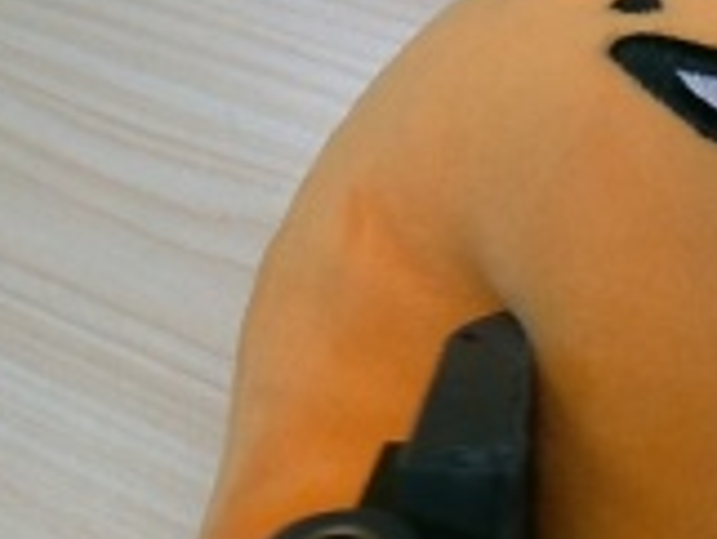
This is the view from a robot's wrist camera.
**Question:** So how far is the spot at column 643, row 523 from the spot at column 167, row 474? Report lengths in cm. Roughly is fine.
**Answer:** 15 cm

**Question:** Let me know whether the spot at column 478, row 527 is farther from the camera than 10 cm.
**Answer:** No

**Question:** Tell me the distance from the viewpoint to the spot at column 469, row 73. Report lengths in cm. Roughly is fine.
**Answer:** 11 cm

